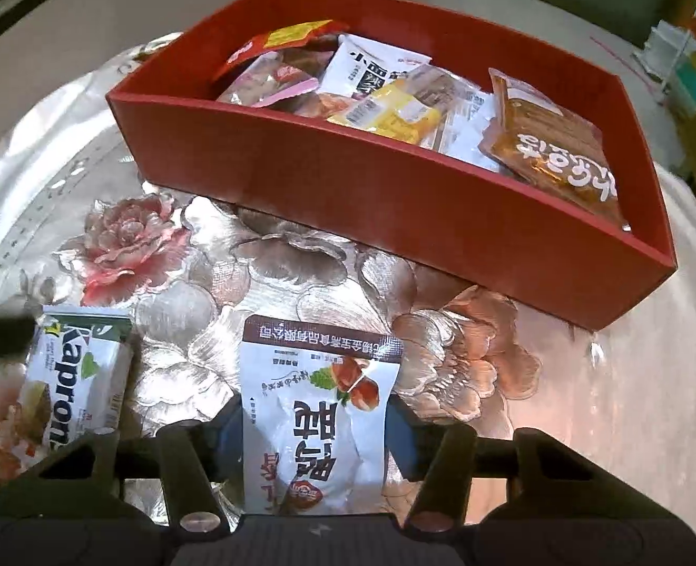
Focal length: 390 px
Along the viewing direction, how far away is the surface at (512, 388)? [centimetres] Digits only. 16.9
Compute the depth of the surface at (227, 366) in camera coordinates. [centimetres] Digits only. 16.9
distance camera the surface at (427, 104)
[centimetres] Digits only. 21.6
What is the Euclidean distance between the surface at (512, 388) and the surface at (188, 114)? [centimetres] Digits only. 19.7
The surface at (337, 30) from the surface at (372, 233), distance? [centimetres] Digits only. 17.5
